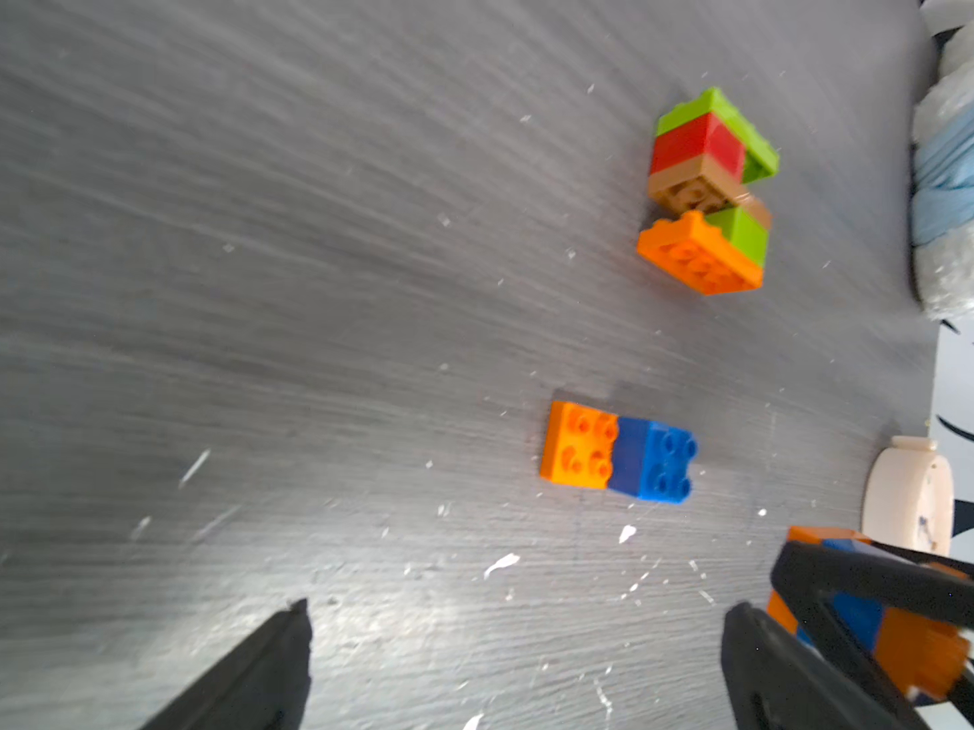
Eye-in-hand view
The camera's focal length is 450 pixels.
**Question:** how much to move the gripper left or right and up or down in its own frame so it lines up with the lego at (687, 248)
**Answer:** The gripper should go 8.4 cm right and 4.7 cm up.

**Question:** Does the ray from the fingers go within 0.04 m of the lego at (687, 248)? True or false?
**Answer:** False

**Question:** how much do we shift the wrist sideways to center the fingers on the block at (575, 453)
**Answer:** Estimate: 2.7 cm right.

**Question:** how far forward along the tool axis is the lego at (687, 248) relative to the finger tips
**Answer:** Around 15.4 cm forward.

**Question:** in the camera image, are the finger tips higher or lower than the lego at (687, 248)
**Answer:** The finger tips are lower in the camera image.

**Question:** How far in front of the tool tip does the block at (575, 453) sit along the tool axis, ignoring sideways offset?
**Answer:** I'd say 9.2 cm.

